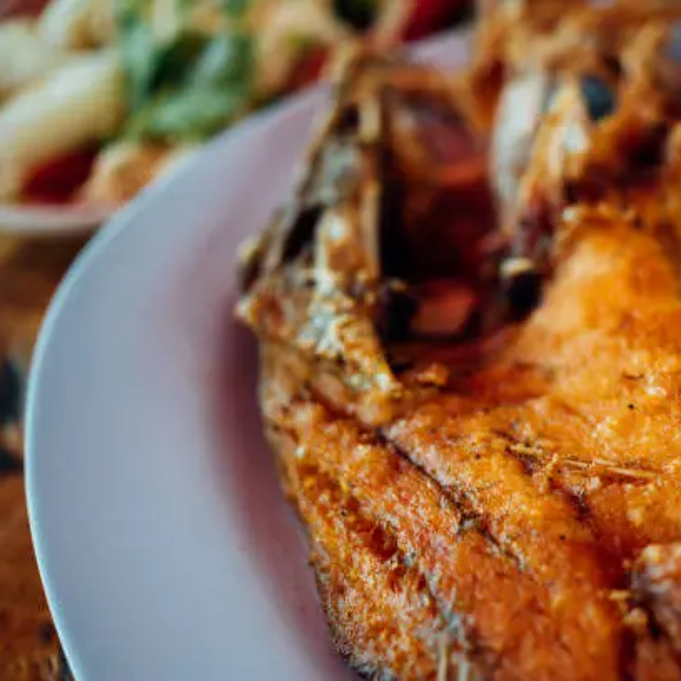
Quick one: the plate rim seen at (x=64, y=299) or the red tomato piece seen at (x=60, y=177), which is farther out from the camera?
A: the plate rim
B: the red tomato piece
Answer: B
